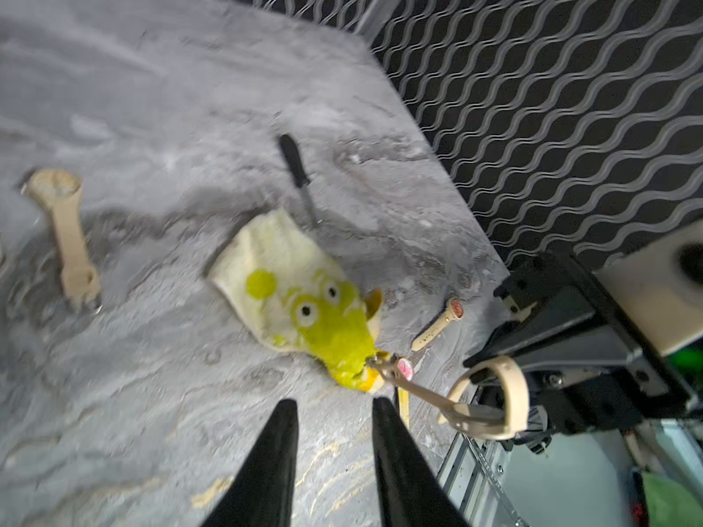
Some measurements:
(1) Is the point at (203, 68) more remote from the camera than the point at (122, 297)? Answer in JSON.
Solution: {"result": true}
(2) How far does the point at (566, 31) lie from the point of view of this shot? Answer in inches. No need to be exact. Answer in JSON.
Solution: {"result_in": 22}
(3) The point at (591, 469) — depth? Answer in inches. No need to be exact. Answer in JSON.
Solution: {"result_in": 23}
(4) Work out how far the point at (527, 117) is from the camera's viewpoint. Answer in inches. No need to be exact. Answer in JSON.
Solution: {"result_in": 25}
